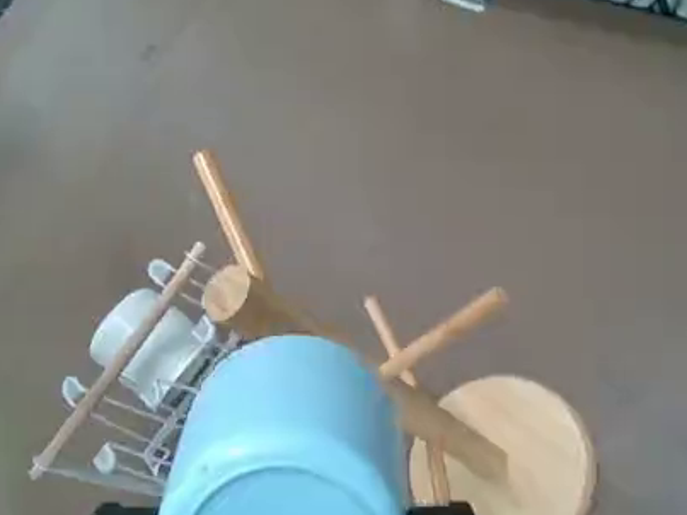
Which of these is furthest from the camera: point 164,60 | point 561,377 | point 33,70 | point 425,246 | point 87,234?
point 33,70

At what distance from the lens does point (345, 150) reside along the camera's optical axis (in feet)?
2.547

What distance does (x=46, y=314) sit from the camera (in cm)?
95.7

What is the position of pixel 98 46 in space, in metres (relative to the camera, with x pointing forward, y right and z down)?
(1.252, -0.458, -0.391)

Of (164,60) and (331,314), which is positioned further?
(164,60)

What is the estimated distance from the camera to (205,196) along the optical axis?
0.878 metres

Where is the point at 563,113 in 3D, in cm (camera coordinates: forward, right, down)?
(64.3, 20.8, -13.5)

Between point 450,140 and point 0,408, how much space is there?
0.724 m

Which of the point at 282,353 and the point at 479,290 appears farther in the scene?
the point at 479,290

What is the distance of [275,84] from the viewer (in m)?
0.905

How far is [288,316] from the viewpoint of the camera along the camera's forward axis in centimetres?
27.6

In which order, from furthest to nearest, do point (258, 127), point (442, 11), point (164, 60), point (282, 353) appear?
point (164, 60) → point (258, 127) → point (442, 11) → point (282, 353)

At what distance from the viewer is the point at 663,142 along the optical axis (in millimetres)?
575

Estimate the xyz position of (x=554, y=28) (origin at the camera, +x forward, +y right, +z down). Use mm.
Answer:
(696, 215, -232)

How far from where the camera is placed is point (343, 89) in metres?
0.826

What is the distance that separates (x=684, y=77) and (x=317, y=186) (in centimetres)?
38.1

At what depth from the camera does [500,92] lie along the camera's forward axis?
27.34 inches

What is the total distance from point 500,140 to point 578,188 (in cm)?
10.3

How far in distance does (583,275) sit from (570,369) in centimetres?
8.3

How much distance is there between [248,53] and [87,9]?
1.866 feet

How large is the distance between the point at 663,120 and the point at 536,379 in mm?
253

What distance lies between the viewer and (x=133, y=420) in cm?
75.2

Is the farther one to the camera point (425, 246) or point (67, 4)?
point (67, 4)
